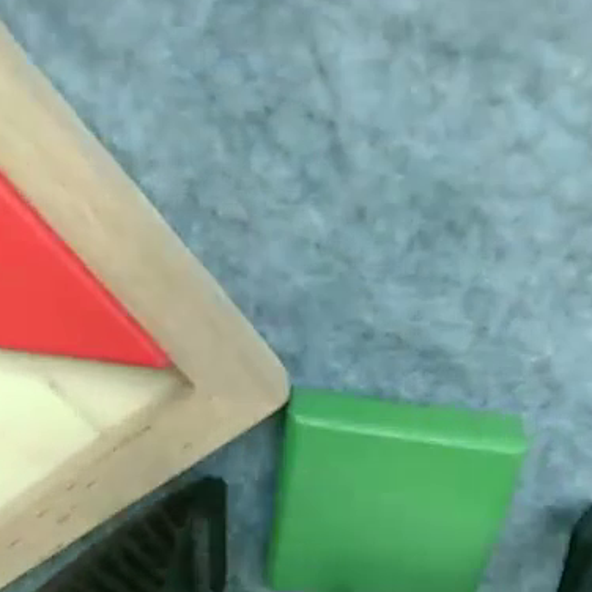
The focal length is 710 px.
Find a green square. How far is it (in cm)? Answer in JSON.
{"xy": [395, 492], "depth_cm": 10.9}
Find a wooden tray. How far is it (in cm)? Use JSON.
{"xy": [144, 281], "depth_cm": 9.6}
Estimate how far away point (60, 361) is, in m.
0.108
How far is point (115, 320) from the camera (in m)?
0.098
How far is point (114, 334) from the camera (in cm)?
9.9
